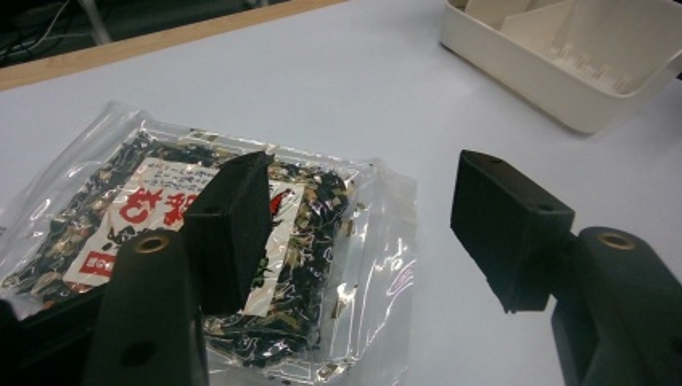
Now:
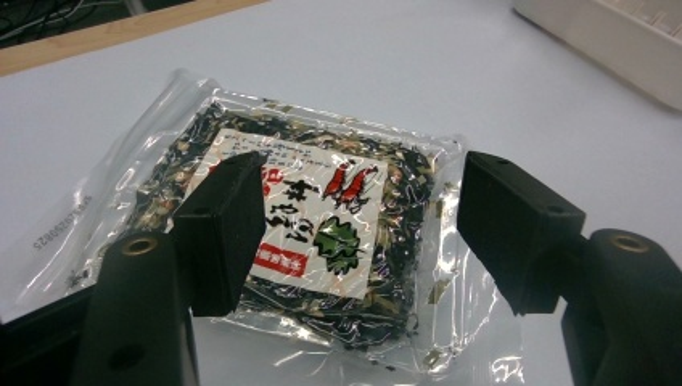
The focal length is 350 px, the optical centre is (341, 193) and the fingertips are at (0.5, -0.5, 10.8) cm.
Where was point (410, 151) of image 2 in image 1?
[328, 175]
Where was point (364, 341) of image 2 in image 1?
[261, 357]
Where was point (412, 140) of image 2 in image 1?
[331, 164]
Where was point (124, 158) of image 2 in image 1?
[43, 188]
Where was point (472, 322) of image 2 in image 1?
[369, 335]
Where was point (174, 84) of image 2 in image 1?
[105, 116]
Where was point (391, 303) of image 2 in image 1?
[294, 319]
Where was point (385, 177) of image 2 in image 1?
[300, 200]
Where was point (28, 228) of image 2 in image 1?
out of view
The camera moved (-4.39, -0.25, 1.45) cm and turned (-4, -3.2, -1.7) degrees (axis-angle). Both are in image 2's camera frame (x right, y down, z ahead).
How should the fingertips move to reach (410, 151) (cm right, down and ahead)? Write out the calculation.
Same point in image 1: (328, 175)
Lens distortion: small
With the camera's turn undone = (328, 175) rotated by (4, 3.2, 1.7) degrees = (348, 150)
Shift in x = 348 - 410 = -62 px
Pixels from centre = 348 - 341 = 7 px
Depth = (focal length * move right - pixels from centre * move ahead) / shift = (350 * (-4.39) - 7 * 1.45) / (-62) = (-1536.5 - 10.15) / (-62) = -1546.65 / (-62) = 24.9 cm
Right of the camera = (x - centre x) * depth / focal length = (410 - 341) * 24.9 / 350 = 4.9 cm
Down from the camera = (y - centre y) * depth / focal length = (151 - 193) * 24.9 / 350 = -3.0 cm
From the fingertips = (right, down, depth) - fingertips = (4.9, -3.0, 24.9) - (0.5, -0.5, 10.8) = (4.4, -2.5, 14.1) cm
Would the fingertips close on that exact spot? no
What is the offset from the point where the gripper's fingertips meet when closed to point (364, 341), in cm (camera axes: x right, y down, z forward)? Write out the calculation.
Same point in image 1: (261, 357)
Lens distortion: small
With the camera's turn undone = (261, 357) rotated by (4, 3.2, 1.7) degrees = (279, 324)
Shift in x = 279 - 364 = -85 px
Pixels from centre = 279 - 341 = -62 px
Depth = (focal length * move right - pixels from centre * move ahead) / shift = (350 * (-4.39) - (-62) * 1.45) / (-85) = (-1536.5 - (-89.9)) / (-85) = -1446.6 / (-85) = 17.0 cm
Right of the camera = (x - centre x) * depth / focal length = (364 - 341) * 17.0 / 350 = 1.1 cm
Down from the camera = (y - centre y) * depth / focal length = (341 - 193) * 17.0 / 350 = 7.2 cm
From the fingertips = (right, down, depth) - fingertips = (1.1, 7.2, 17.0) - (0.5, -0.5, 10.8) = (0.6, 7.7, 6.2) cm
Would the fingertips close on that exact spot? no
